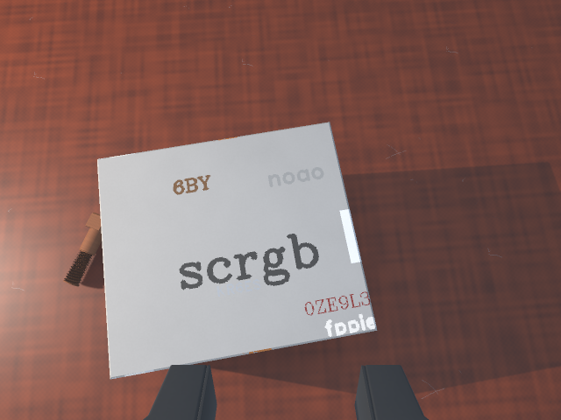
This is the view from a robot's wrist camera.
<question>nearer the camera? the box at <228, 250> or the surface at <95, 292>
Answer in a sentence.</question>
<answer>It's the box at <228, 250>.</answer>
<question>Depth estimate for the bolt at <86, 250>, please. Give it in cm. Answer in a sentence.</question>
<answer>I'd say 25 centimetres.</answer>
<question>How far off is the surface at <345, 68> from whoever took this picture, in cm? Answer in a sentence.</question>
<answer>It's 29 centimetres away.</answer>
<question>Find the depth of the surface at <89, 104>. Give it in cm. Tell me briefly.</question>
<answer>Approximately 29 centimetres.</answer>
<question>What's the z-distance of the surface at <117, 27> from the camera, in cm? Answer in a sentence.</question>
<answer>That's 30 centimetres.</answer>
